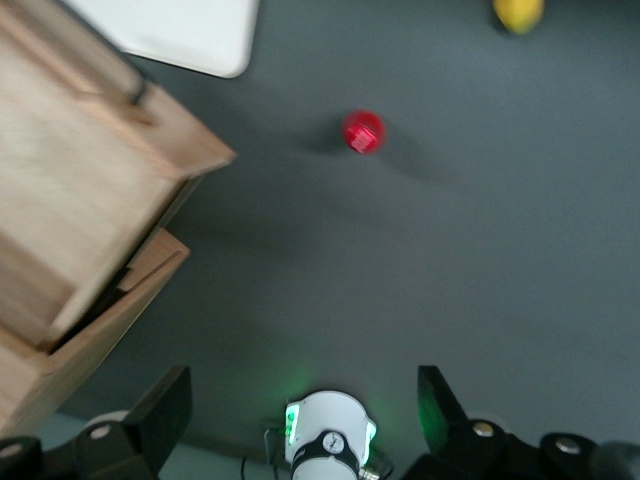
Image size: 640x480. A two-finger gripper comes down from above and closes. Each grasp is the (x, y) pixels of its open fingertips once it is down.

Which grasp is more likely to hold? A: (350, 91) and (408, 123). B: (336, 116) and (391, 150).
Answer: B

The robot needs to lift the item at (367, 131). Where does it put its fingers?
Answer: [[337, 139], [388, 126]]

